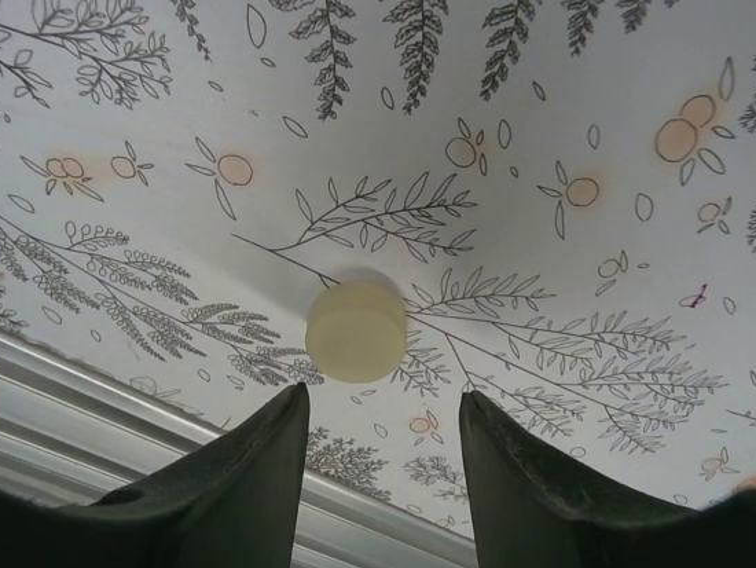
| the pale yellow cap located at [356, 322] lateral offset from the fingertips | 0.7 cm left |
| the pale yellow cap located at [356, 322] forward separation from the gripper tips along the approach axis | 1.7 cm |
